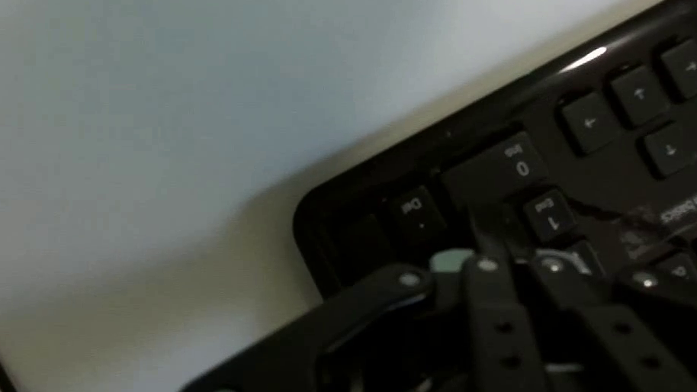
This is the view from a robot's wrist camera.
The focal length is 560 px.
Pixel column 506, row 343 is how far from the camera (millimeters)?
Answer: 92
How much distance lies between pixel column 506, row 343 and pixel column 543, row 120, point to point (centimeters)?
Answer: 10.9
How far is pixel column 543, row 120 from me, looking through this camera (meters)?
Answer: 0.181
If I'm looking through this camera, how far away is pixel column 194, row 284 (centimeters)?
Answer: 20.0
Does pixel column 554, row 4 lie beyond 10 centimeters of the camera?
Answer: yep
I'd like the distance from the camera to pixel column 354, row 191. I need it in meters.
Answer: 0.183
